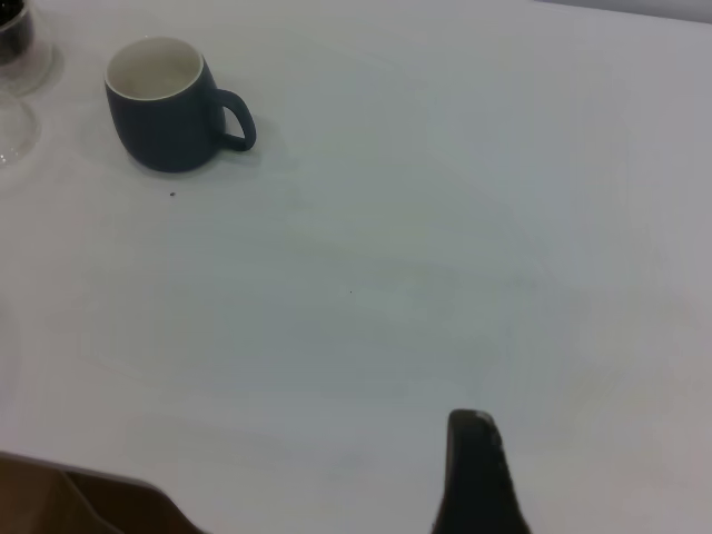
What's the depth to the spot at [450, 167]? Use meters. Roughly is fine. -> 0.61 m
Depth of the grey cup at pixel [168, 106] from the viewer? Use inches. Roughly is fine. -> 21 in
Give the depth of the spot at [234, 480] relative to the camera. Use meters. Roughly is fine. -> 0.46 m
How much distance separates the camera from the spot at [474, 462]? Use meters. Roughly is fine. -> 0.10 m
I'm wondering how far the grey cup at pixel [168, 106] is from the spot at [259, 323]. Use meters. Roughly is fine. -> 0.19 m
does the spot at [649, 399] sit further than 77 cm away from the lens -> No
